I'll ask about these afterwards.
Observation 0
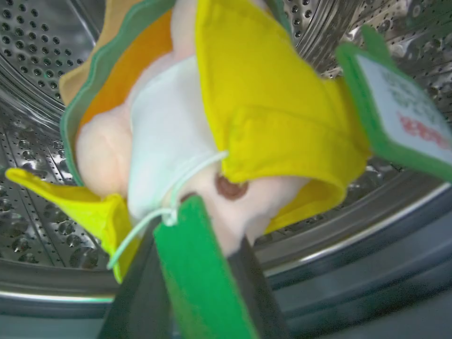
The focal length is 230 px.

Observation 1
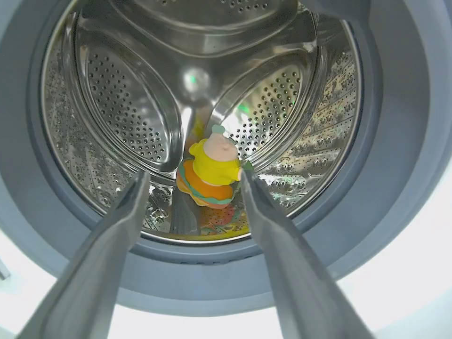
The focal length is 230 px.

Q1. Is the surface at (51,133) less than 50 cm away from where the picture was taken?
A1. yes

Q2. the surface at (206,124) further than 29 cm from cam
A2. yes

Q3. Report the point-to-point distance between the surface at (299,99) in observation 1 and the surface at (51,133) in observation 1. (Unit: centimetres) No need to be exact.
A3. 48 cm

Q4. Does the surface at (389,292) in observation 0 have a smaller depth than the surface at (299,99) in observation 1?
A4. yes

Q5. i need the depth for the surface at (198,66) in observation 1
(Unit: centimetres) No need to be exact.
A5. 47 cm

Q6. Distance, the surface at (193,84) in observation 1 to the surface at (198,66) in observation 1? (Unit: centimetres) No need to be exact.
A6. 4 cm

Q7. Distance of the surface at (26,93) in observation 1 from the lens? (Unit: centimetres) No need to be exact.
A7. 16 cm

